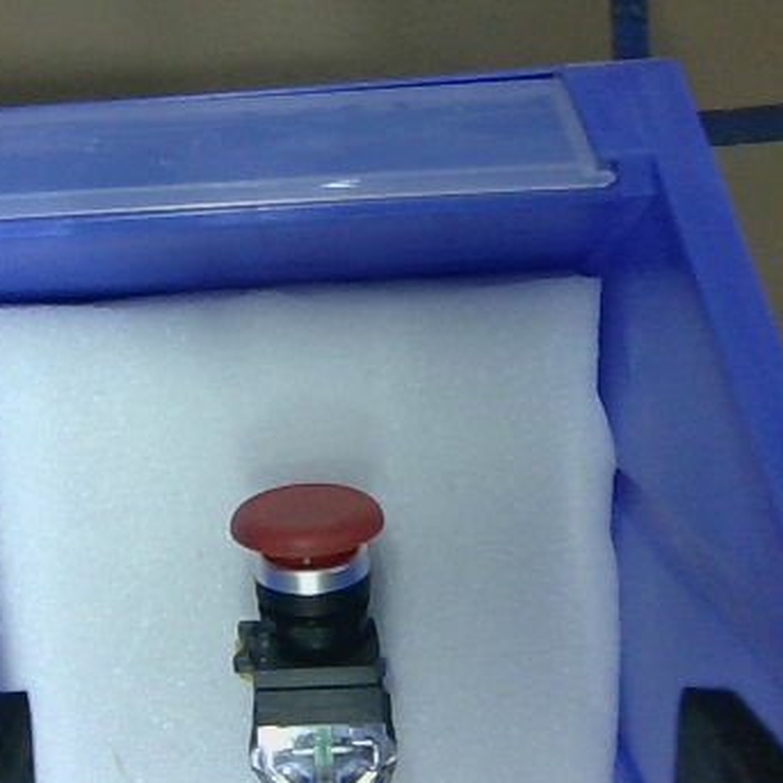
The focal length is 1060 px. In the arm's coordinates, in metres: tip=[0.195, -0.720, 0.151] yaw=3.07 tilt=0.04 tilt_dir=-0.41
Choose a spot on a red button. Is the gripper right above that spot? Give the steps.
Red button: at (293, 523)
Where the gripper would land: (352, 530)
Error right in the picture ≈ -0.014 m
Error up in the picture ≈ 0.001 m
Picture right, in the arm's axes = (cos(yaw), sin(yaw)) = (cos(3.07), sin(3.07)) = (-0.997, 0.072)
Picture up, in the arm's axes = (-sin(yaw), cos(yaw)) = (-0.072, -0.997)
Move = error right * picture right + error up * picture up = -0.014 * (-0.997, 0.072) + 0.001 * (-0.072, -0.997) = (0.014, -0.002) m
New position = tip + move = (0.195, -0.720) + (0.014, -0.002) = (0.209, -0.722) m
Length of the move = sqrt(0.014^2 + (-0.002)^2) = 0.014 m
Lined up (within 0.02 m)? 0.014 < 0.02, so yes
